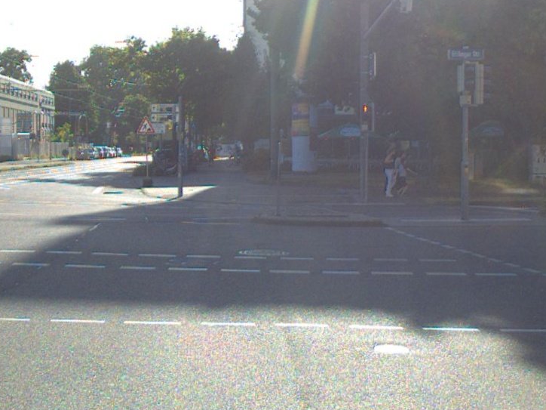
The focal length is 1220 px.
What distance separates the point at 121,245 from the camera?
1964 centimetres

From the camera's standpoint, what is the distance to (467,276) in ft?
52.1

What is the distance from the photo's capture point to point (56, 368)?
8.95m

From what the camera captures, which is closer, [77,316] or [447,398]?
[447,398]

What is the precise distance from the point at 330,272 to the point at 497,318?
4.56 meters

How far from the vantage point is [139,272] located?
51.8ft

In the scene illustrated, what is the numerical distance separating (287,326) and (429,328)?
1340 millimetres

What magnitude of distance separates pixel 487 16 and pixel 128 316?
108 feet

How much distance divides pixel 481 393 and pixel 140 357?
2652 millimetres

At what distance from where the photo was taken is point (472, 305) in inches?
517

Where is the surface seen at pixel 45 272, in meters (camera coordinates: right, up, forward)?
(-2.88, -0.81, 15.48)

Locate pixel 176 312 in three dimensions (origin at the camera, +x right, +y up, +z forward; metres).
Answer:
(-0.95, -1.00, 11.97)

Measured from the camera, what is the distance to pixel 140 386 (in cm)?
826

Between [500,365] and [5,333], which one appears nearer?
[500,365]

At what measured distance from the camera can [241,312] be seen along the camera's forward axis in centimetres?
1208

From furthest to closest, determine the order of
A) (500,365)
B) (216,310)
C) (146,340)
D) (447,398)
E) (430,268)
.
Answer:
1. (430,268)
2. (216,310)
3. (146,340)
4. (500,365)
5. (447,398)

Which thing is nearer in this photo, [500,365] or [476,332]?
[500,365]

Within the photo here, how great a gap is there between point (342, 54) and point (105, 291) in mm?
37682

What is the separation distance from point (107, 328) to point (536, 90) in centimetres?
3788

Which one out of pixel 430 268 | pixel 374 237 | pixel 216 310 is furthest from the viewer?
pixel 374 237

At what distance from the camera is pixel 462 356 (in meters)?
9.78

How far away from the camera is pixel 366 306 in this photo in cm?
1272

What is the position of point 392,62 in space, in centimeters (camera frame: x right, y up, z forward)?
(441, 501, 4478)
